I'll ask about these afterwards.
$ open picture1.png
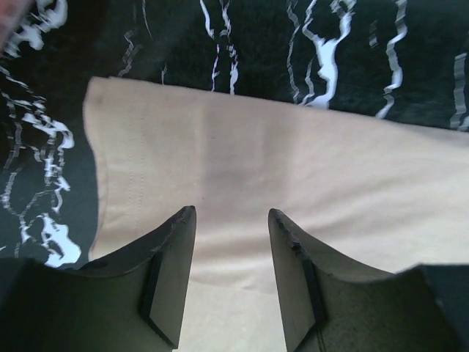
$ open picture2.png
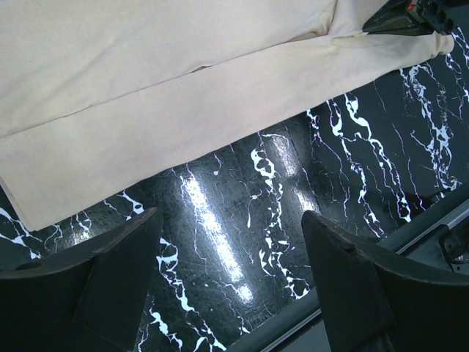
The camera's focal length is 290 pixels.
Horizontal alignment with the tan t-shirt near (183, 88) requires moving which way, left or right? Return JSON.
{"result": "left"}
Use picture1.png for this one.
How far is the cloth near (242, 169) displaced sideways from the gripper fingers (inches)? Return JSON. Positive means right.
{"right_in": 0.2}
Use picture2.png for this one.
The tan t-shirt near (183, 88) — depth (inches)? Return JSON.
{"result_in": 13.1}
